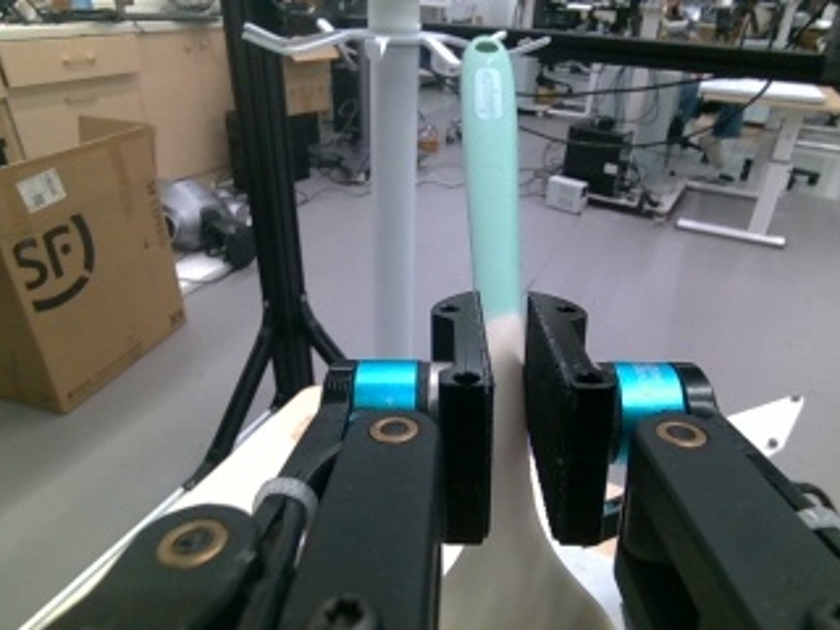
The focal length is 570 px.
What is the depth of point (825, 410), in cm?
162.8
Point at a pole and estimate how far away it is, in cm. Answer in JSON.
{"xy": [395, 185], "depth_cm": 23.4}
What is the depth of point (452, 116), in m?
4.180
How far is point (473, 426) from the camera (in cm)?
8.0
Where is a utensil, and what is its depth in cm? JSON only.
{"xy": [492, 169], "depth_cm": 11.4}
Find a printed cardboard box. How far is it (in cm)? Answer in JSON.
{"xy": [51, 282], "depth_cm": 142.6}
